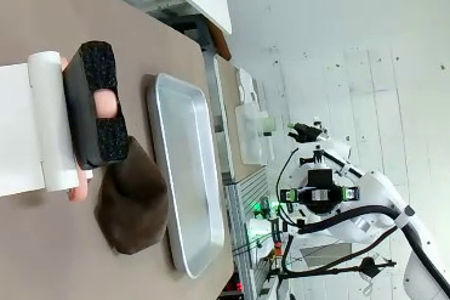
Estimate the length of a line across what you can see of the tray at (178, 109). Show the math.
Real size: about 36.4 cm
Edge pixels: (174, 78), (202, 272)
Size in pixels = sqrt((202 - 174)^2 + (272 - 78)^2) = 196 px
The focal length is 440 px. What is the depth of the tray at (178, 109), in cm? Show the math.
Depth = focal length * real size / size in pixels = 440 * 36.4 / 196 = 81.7 cm
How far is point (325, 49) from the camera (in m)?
3.23
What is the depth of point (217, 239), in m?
0.97
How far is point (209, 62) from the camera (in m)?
1.97
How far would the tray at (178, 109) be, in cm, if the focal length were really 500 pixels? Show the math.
Depth = focal length * real size / size in pixels = 500 * 36.4 / 196 = 92.9 cm
